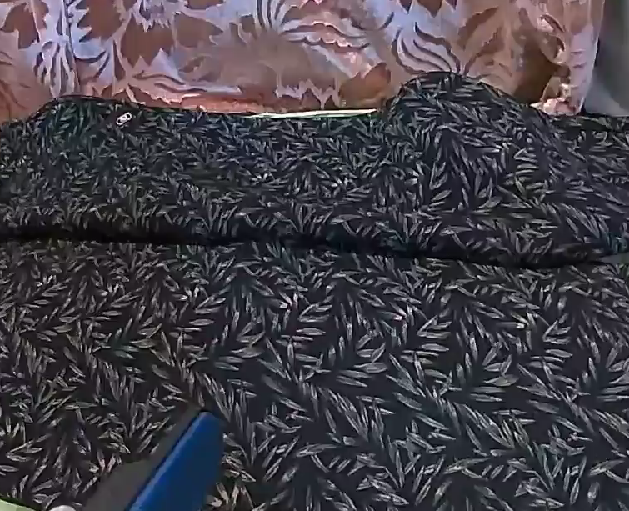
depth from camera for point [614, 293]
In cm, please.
In camera coordinates, point [614, 293] has a depth of 23.9 cm.
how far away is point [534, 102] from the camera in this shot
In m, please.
From the viewpoint of this photo, point [534, 102] is 0.417 m away.
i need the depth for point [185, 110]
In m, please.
From the lens, point [185, 110] is about 0.461 m away.
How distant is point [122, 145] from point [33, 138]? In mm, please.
From point [33, 138] to point [122, 145] it is 128 mm.
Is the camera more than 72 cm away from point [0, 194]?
no
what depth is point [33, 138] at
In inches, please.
Point [33, 138] is at a depth of 18.6 in.
